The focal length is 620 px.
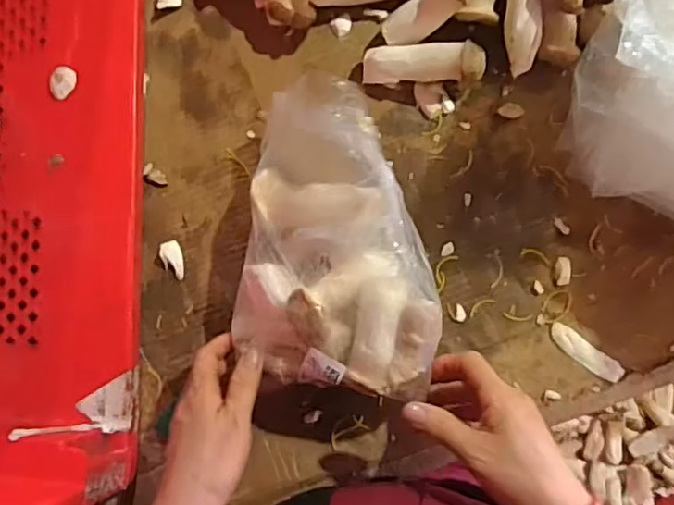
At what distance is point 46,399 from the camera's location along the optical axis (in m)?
0.525

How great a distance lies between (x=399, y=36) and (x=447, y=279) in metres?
0.218

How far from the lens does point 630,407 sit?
1.179 meters

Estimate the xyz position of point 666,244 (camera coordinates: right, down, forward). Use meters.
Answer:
(0.281, -0.007, 0.530)

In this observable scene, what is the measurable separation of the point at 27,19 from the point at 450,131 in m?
0.405

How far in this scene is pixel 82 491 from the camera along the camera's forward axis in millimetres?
449

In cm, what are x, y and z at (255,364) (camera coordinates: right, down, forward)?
(-6.1, 8.4, 46.4)

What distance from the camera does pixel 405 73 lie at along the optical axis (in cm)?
54.7

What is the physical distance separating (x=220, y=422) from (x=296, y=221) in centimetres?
16.0

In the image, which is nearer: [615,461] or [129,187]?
[129,187]

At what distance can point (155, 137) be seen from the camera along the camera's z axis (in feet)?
1.871

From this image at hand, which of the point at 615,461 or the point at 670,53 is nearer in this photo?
the point at 670,53

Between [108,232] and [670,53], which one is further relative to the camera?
[108,232]

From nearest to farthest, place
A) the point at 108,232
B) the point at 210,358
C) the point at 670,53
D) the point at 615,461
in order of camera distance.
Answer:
the point at 670,53 → the point at 210,358 → the point at 108,232 → the point at 615,461

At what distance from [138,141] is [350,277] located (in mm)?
252

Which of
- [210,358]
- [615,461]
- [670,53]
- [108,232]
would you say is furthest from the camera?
[615,461]

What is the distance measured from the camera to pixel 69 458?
450 mm

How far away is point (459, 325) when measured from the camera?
0.529 m

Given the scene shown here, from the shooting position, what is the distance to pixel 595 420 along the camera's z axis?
1.205 m

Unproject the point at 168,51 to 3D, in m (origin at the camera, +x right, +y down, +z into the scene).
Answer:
(-0.158, -0.189, 0.580)

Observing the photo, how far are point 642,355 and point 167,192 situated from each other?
0.435m

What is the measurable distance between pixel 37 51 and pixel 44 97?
4.6 cm

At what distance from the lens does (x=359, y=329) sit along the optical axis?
0.446 meters
